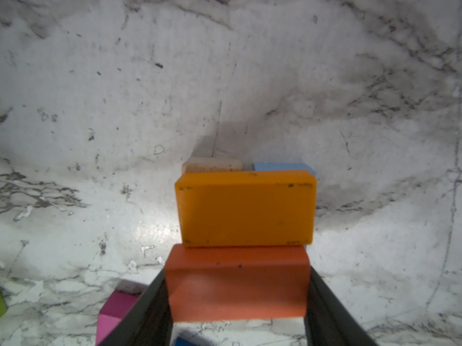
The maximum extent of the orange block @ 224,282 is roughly six centimetres.
